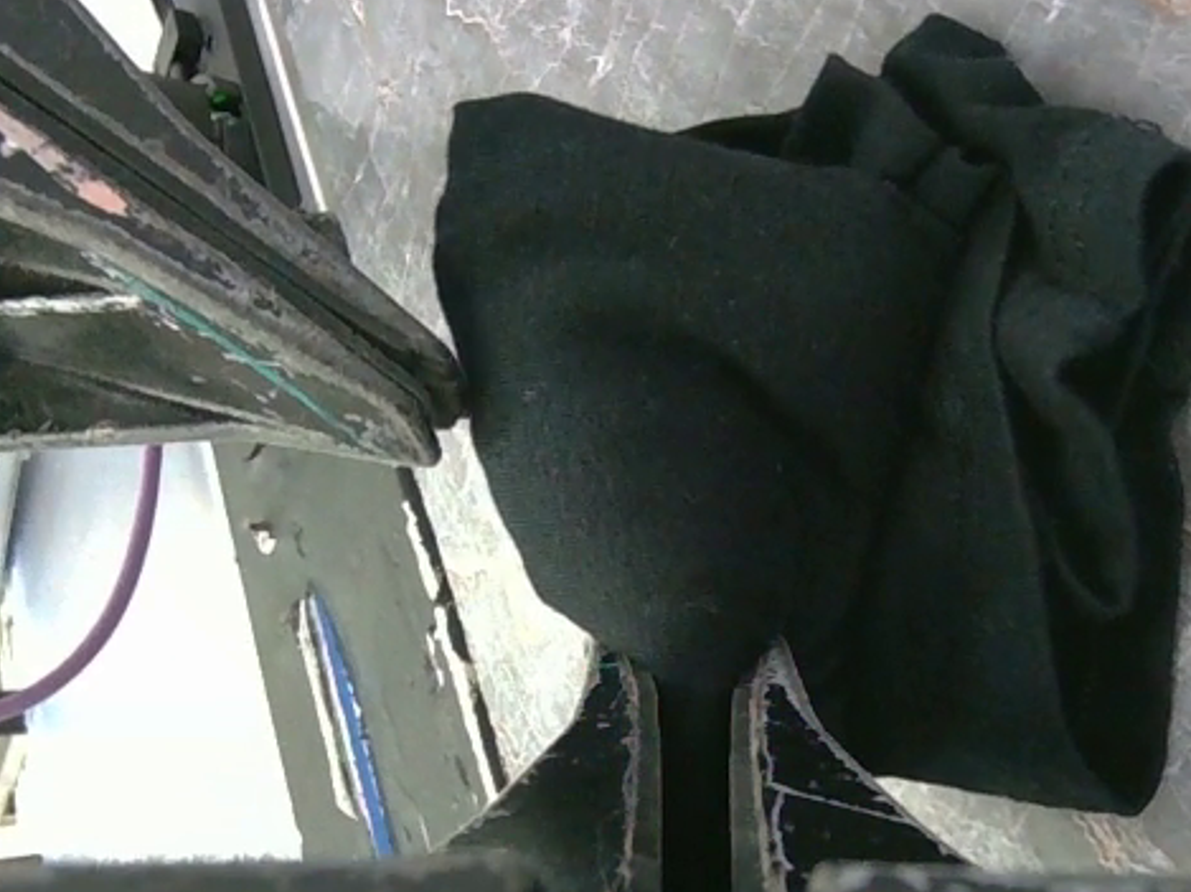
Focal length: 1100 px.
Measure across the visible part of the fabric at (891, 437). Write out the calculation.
Physical size ≈ 10.2 cm
Edges: (787, 114), (1007, 793)
Apparent size = √((1007 - 787)² + (793 - 114)²) = 714 px
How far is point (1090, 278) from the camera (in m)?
0.134
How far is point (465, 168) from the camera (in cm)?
13.9
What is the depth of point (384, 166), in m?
0.309
